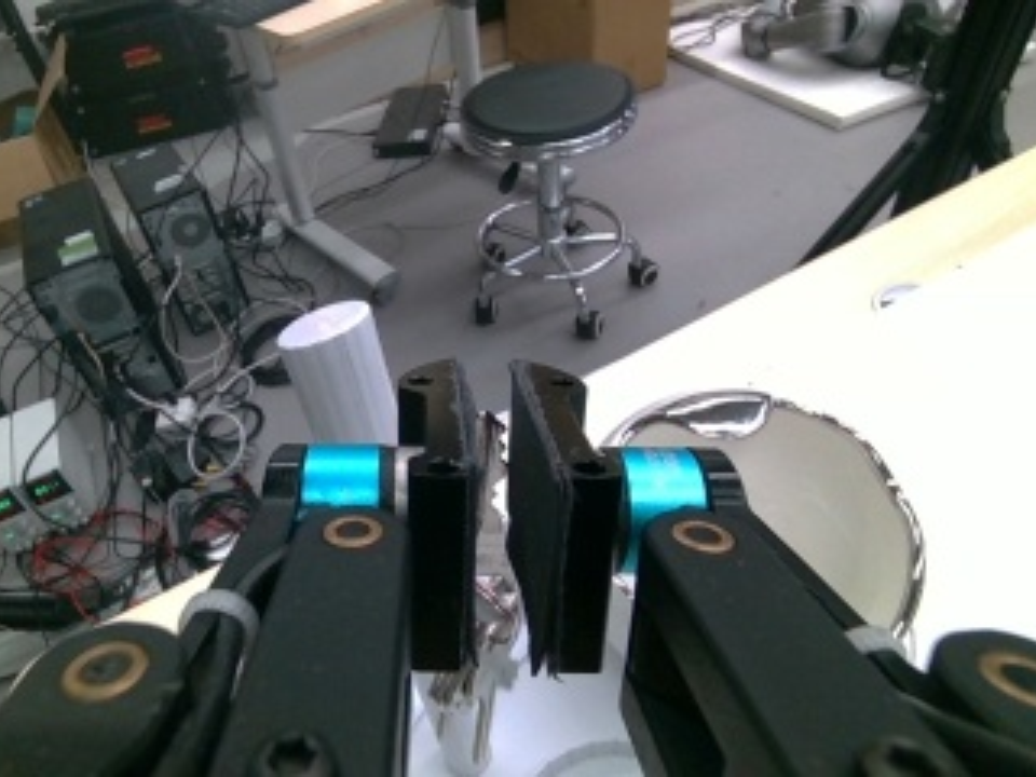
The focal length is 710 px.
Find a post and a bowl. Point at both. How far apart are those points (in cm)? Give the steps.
Post: at (338, 380), depth ≈ 14.1 cm
Bowl: at (781, 487), depth ≈ 32.8 cm
Difference across the image ≈ 19.3 cm
Depth difference = 32.8 − 14.1 = 18.7 cm
Distance = √(difference across the image² + depth difference²) = √(19.3² + 18.7²) = 26.9 cm
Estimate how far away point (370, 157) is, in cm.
220.1
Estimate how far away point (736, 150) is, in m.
1.913
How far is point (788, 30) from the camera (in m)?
2.050
